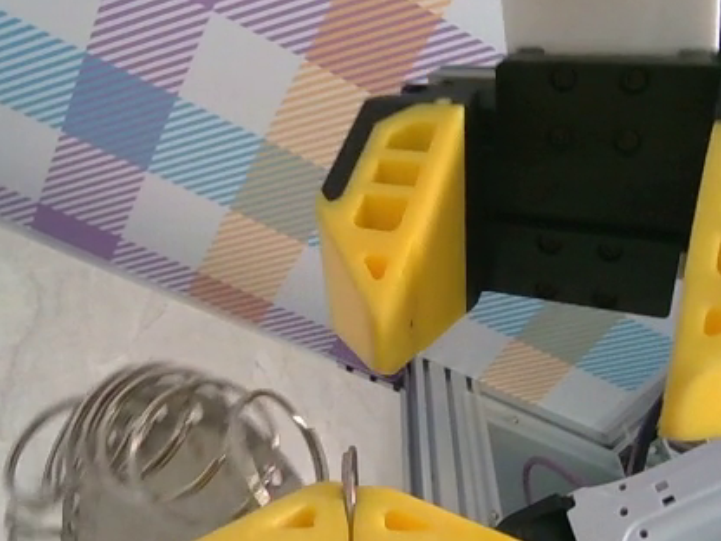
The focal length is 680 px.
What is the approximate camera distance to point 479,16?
0.582m

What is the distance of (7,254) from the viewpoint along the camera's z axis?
0.601 m

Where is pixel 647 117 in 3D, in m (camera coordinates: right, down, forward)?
(0.068, -0.036, 0.162)

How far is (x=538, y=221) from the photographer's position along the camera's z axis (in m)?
0.187

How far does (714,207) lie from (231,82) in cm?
54.9

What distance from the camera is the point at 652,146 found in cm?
16.5

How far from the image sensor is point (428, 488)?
64.5 centimetres

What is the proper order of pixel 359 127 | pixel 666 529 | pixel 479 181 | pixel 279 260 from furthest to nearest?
pixel 279 260
pixel 666 529
pixel 479 181
pixel 359 127

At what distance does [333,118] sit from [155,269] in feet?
0.863

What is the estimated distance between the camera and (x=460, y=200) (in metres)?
0.163

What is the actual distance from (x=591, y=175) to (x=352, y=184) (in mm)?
66

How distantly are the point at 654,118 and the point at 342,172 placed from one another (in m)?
0.076

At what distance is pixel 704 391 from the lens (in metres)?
0.106

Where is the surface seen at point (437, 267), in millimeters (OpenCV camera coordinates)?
(17, -1, 153)

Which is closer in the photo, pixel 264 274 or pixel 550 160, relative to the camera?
pixel 550 160

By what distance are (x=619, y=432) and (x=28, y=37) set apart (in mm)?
791

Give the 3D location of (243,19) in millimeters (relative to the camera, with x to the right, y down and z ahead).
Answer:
(-101, -217, 585)

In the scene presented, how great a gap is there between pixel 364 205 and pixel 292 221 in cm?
56.2

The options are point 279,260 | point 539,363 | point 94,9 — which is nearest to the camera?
point 94,9

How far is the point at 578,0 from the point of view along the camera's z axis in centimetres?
16.5

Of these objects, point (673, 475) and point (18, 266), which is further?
point (18, 266)

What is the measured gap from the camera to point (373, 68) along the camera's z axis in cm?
60.9
